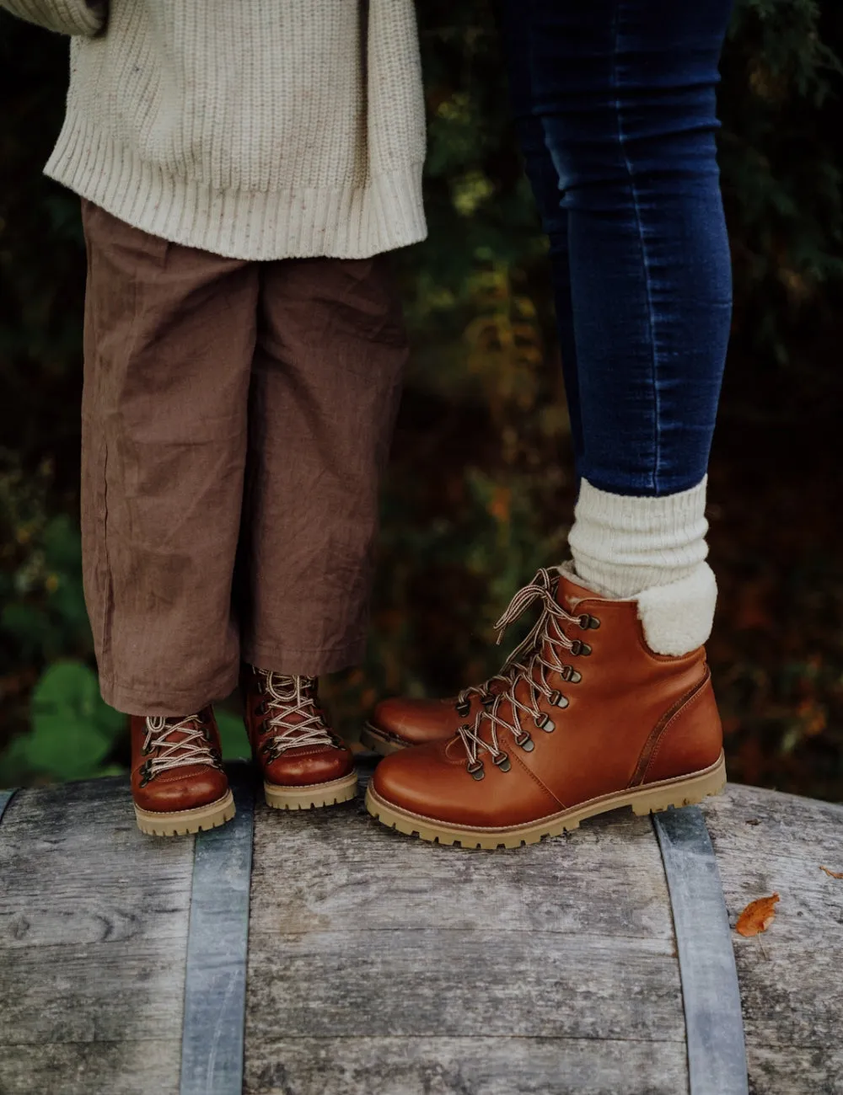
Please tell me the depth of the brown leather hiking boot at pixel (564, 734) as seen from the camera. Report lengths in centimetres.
The camera sees the brown leather hiking boot at pixel (564, 734) at a depth of 136.3 cm.

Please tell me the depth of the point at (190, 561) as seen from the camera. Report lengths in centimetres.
The camera sees the point at (190, 561) at a depth of 138.4 cm.

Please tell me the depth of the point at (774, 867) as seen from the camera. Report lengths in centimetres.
The camera sees the point at (774, 867) at a depth of 136.3 cm.

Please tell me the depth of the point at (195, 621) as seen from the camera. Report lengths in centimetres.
The camera sees the point at (195, 621) at a depth of 139.2 cm.

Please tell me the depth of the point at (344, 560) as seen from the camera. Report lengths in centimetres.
The camera sees the point at (344, 560) at a depth of 145.2 cm.

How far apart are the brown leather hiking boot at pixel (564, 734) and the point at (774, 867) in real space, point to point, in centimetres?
The segment joining the brown leather hiking boot at pixel (564, 734) and the point at (774, 867) has a length of 19.8 cm.

